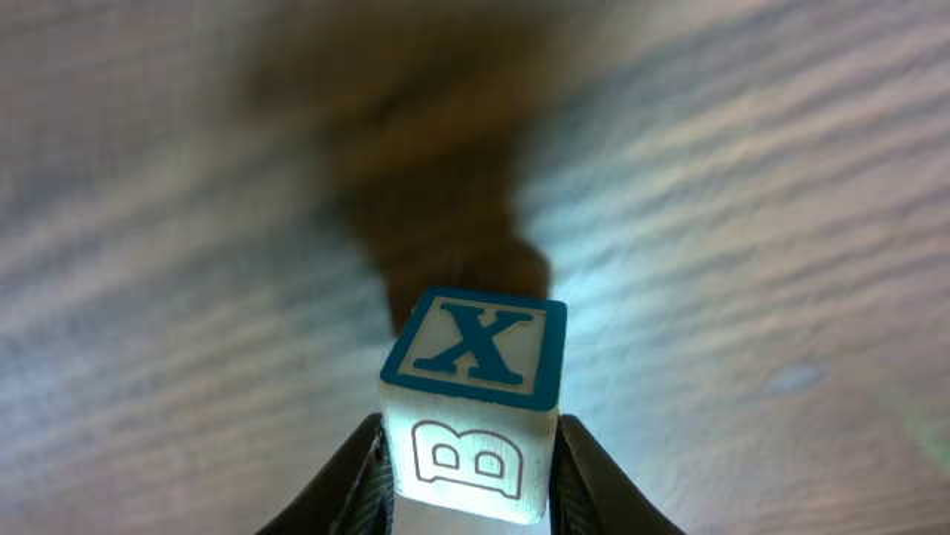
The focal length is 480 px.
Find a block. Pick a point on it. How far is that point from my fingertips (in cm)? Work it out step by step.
Where the fingertips would meet: at (469, 442), depth: about 9.5 cm
Block: at (469, 385), depth: about 7.7 cm
Ahead = object depth - fingertip depth = 7.7 - 9.5 = -1.8 cm
Right of the fingertips: about 0.0 cm
Down from the fingertips: about -1.6 cm
Straight-line distance = sqrt(ahead^2 + right^2 + down^2) = sqrt((-1.8)^2 + 0.0^2 + (-1.6)^2) = 2.4 cm
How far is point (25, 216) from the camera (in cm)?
9.1
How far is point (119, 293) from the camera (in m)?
0.100
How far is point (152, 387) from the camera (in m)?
0.114
